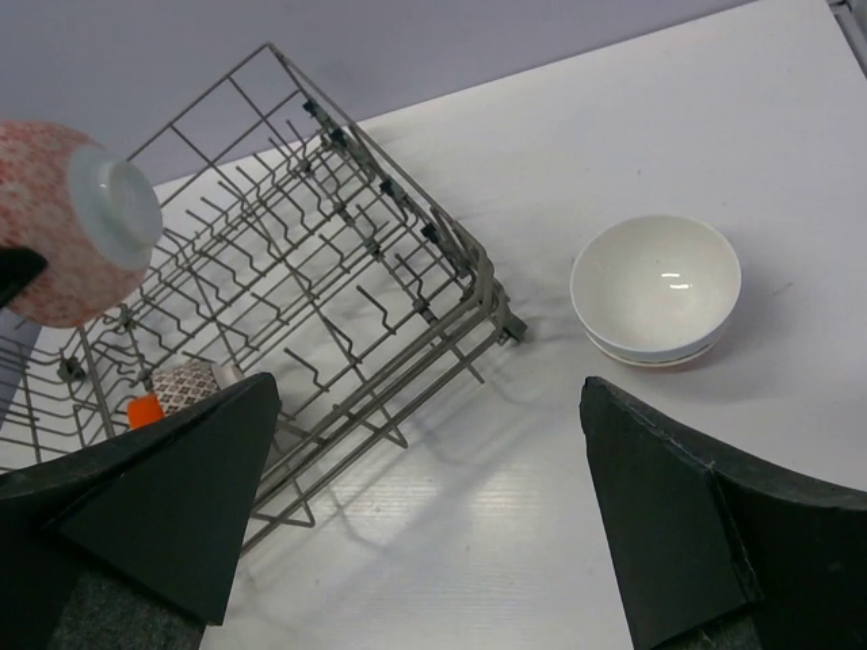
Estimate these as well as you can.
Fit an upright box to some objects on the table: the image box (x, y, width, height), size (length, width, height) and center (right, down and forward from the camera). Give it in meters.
1. white bowl: [570, 215, 171, 151]; [0.119, 0.115, 0.097]; [0.176, -0.013, 0.417] m

